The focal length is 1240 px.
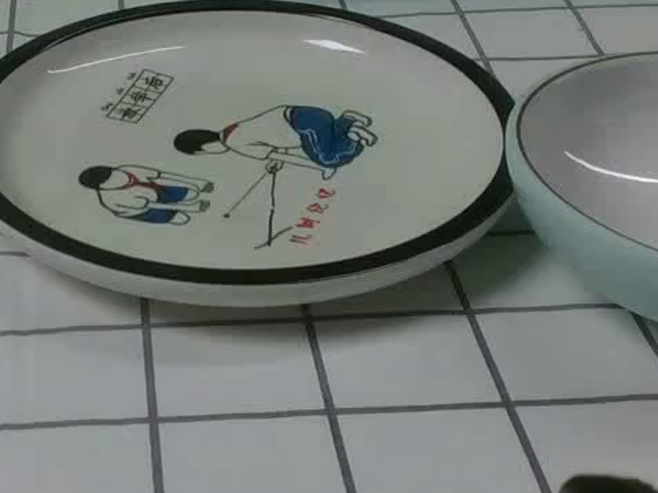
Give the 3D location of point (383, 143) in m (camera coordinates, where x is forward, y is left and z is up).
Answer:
(0.438, -0.019, 0.036)

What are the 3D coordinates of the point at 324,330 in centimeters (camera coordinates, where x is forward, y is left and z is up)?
(36.5, 0.1, -2.5)

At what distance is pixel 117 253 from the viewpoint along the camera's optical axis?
0.354m

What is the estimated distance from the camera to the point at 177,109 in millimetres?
449

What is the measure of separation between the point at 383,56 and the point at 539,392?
0.546ft

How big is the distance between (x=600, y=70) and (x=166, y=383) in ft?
0.595

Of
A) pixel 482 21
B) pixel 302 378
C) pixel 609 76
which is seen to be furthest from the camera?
pixel 482 21

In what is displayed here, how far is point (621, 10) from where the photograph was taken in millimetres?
551

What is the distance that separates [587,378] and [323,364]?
0.238 ft

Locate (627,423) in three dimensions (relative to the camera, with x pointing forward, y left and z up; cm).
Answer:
(34.2, -7.8, -4.7)

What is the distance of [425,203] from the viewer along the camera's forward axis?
1.361ft

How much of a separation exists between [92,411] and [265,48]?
20.0cm

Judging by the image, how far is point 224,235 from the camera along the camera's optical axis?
391 mm

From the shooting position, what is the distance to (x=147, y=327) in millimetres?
360

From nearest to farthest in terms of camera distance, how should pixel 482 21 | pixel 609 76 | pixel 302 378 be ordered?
1. pixel 302 378
2. pixel 609 76
3. pixel 482 21

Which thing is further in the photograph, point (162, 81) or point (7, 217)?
point (162, 81)

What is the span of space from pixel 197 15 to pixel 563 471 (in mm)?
243

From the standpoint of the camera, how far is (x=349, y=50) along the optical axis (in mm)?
474

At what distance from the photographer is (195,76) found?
470 mm

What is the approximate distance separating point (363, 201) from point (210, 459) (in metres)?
0.127

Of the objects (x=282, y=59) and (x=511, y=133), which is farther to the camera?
(x=282, y=59)

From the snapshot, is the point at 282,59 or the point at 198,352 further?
the point at 282,59

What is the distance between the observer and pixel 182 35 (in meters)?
0.483
